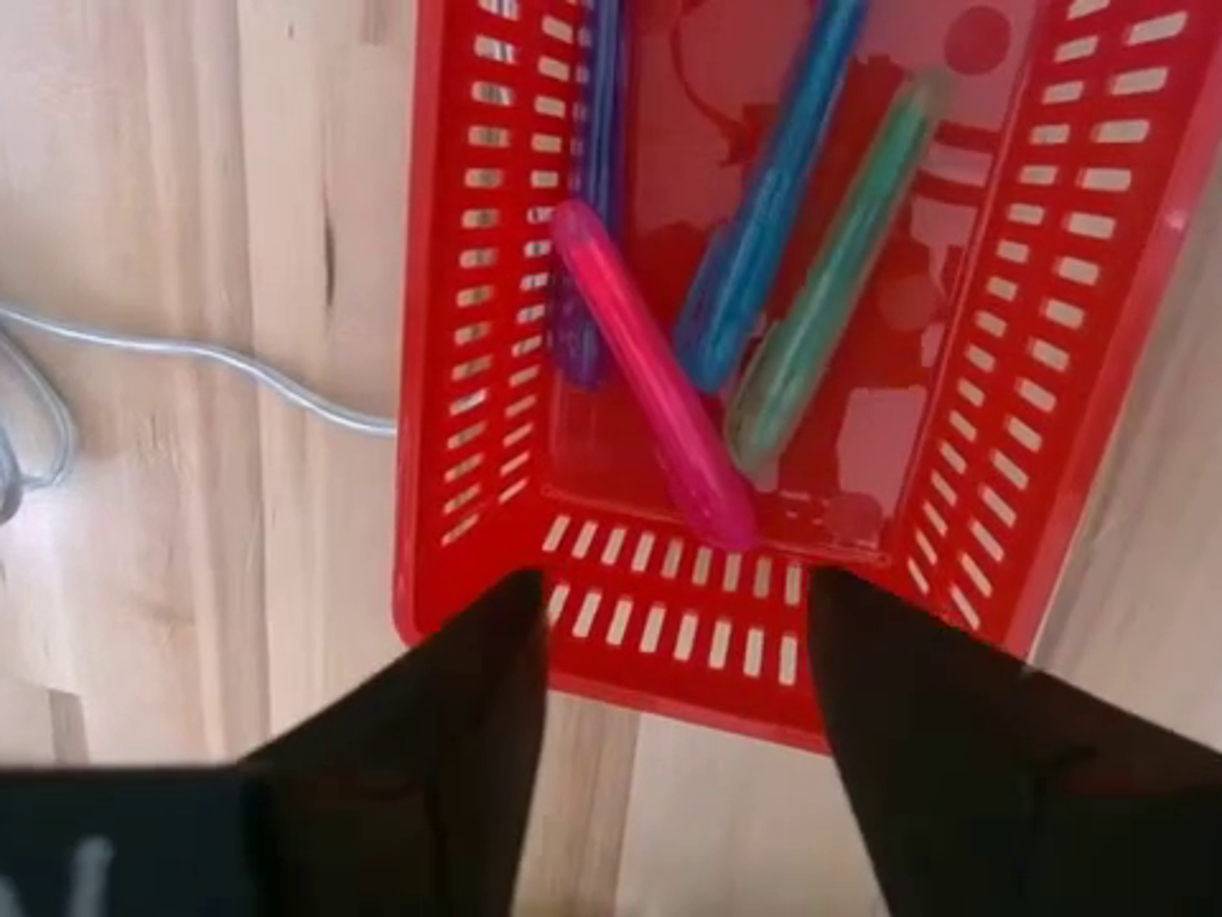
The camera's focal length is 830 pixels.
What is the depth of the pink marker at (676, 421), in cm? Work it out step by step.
Actual size: about 8.6 cm
Edges: (567, 203), (740, 549)
Size in pixels = sqrt((740 - 567)^2 + (549 - 203)^2) = 387 px
Distance from the camera = focal length * actual size / size in pixels = 830 * 8.6 / 387 = 18.4 cm
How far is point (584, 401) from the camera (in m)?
0.198
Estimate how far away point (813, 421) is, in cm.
18.8
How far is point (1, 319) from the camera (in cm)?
22.5
